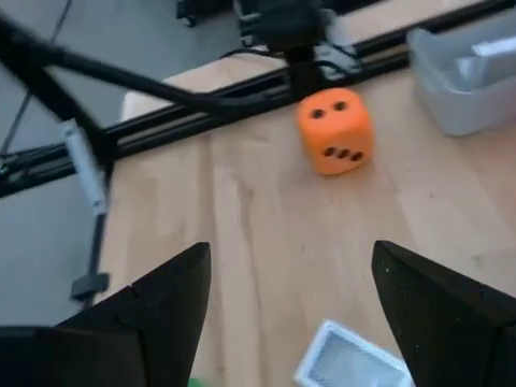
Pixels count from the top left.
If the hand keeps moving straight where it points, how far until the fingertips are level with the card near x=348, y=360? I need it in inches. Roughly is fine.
Around 6 inches.
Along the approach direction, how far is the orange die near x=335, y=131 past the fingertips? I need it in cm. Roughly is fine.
Around 31 centimeters.
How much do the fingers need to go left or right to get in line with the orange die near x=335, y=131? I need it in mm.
Right 80 millimeters.
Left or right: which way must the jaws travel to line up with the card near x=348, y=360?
Right.
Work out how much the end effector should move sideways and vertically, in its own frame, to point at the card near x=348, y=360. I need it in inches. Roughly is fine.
Right 3 inches, down 8 inches.
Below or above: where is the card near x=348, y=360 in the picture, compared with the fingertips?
Below.
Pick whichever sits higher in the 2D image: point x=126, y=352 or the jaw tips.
The jaw tips.
